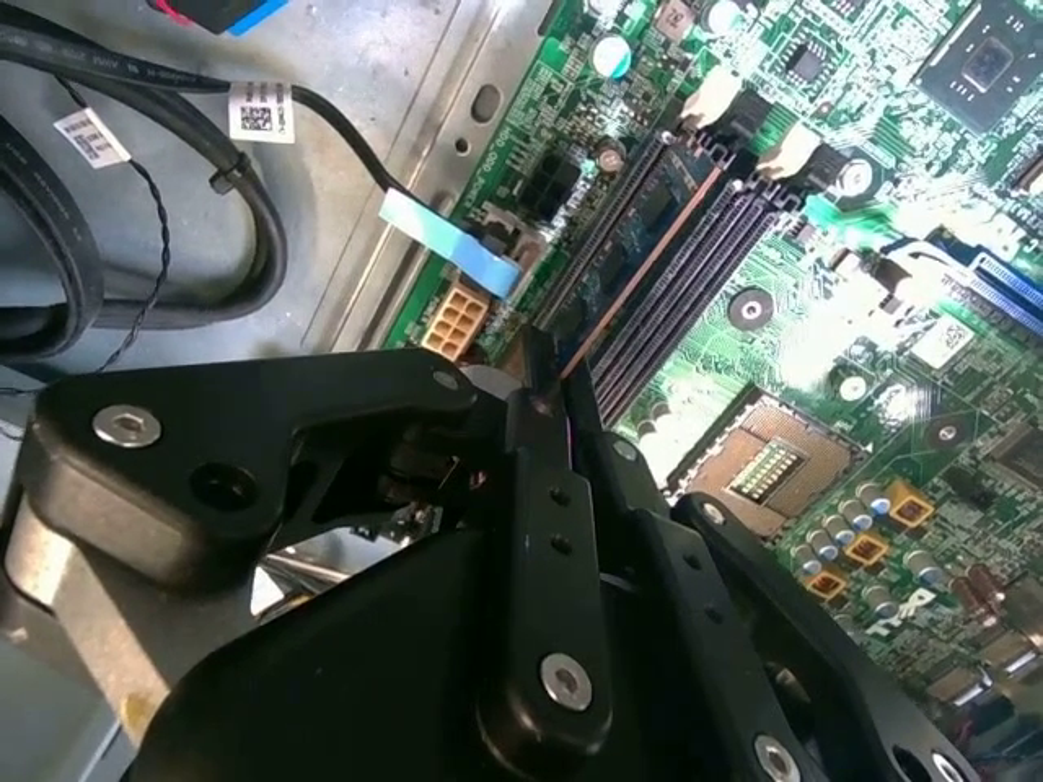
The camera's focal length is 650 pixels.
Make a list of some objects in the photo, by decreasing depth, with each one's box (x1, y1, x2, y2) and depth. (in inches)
- green motherboard: [386, 0, 1043, 717]; 7.0 in
- black cable: [0, 117, 104, 363]; 6.5 in
- black cable: [0, 16, 409, 194]; 5.1 in

